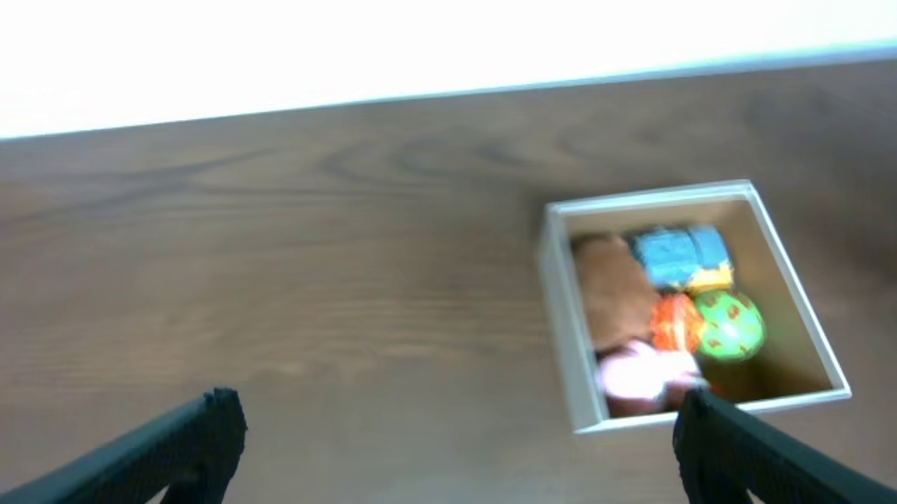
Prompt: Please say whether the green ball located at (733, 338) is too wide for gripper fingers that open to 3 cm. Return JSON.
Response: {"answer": true}

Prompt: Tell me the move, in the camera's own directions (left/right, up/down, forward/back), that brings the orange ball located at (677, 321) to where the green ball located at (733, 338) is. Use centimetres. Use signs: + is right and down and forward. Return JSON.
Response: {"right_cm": 5.5, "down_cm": 1.7, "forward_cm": 1.1}

